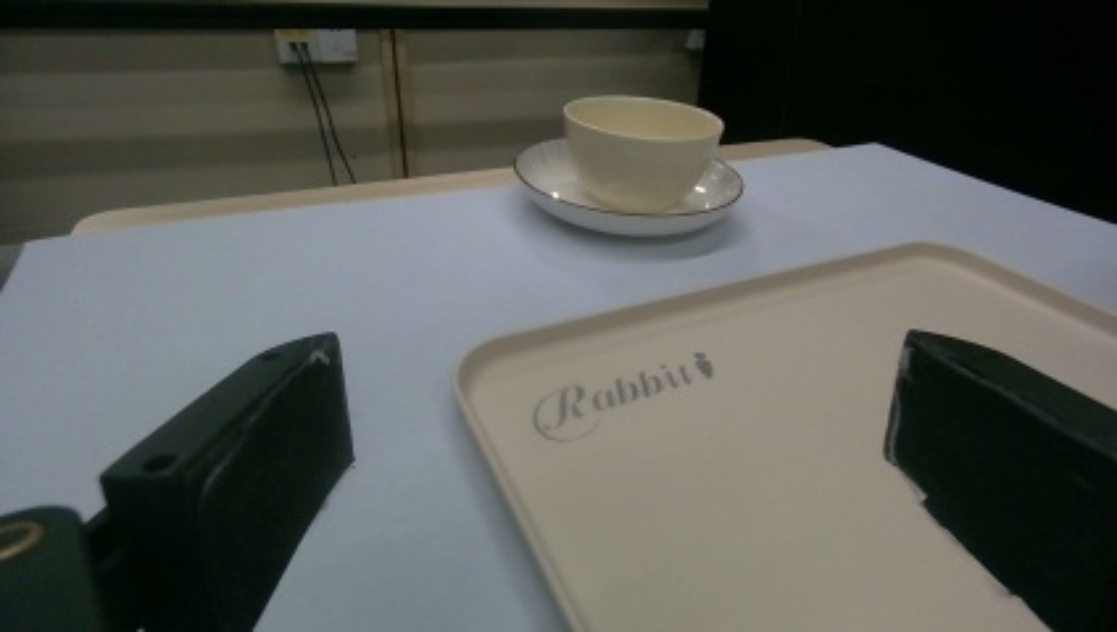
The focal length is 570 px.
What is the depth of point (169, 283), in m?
0.344
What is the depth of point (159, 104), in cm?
123.4
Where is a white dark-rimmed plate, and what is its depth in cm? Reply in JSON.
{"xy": [544, 169], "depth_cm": 48.8}
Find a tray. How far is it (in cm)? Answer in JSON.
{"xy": [675, 417], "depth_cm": 26.2}
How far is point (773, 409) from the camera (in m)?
0.270
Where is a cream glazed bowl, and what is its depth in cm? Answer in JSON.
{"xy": [641, 140], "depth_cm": 38.3}
